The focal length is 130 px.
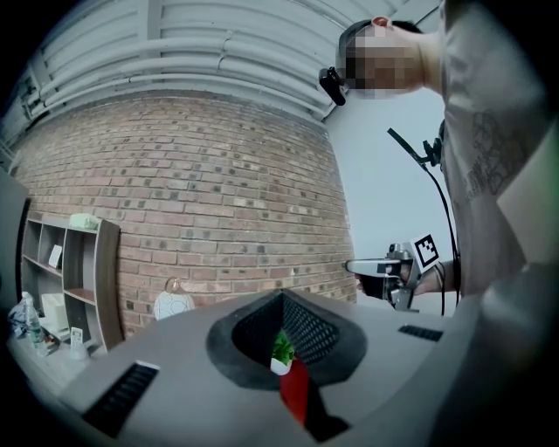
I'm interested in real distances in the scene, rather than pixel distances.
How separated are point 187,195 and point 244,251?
0.401m

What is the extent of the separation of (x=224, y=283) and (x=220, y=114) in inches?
44.27

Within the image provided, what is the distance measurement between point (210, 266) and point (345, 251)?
0.865 meters

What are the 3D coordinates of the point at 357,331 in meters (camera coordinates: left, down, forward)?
(-0.035, 0.049, 0.045)

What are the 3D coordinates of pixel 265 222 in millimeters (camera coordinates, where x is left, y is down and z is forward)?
(83, -8, 698)

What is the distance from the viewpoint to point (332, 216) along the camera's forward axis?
920 mm

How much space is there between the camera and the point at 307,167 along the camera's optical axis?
952 millimetres

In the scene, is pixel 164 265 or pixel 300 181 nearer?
pixel 164 265

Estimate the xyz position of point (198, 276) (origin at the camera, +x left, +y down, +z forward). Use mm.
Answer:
(361, 232, 505)

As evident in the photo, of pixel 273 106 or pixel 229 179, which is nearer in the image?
pixel 229 179

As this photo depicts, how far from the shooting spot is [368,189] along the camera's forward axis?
87.5cm

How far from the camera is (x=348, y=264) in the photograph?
247mm

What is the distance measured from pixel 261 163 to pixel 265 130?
354 mm

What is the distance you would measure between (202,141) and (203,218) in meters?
0.499

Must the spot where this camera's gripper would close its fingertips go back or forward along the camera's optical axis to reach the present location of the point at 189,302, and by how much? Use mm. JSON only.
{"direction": "forward", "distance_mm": 216}

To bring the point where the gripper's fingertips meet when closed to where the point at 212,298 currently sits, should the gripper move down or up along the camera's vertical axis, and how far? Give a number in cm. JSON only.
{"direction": "down", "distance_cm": 27.8}

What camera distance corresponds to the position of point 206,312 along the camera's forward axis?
6.3cm

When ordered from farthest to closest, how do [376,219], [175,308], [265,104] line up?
1. [265,104]
2. [376,219]
3. [175,308]

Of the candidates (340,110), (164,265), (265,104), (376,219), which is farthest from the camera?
(340,110)

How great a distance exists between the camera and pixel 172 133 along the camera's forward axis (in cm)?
59.4

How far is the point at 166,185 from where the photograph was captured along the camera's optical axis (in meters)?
0.532

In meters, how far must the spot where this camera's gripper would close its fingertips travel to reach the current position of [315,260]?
0.710

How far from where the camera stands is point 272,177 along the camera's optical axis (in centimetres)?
79.1

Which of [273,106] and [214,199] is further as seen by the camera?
[273,106]

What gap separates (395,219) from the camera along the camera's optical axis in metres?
0.692

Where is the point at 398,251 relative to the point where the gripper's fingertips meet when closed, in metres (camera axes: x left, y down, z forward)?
(-0.241, 0.004, 0.111)

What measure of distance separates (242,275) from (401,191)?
3.472 feet
